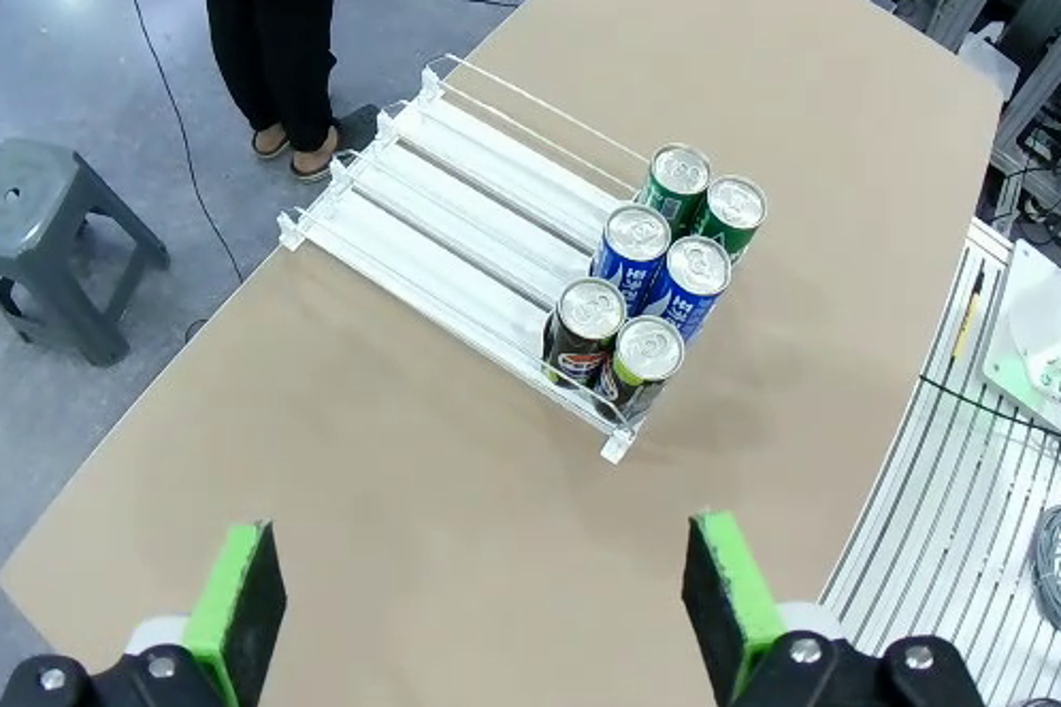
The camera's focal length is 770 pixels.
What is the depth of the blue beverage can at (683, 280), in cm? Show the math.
Real size ≈ 4.7 cm
Edges: (662, 268), (715, 300)
Size in pixels = √((715 − 662)² + (300 − 268)²) = 62 px
Distance from the camera = focal length × real size ÷ size in pixels = 770 × 4.7 ÷ 62 = 58.4 cm
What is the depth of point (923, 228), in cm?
76.4
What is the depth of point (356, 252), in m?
0.719
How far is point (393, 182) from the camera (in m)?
0.755
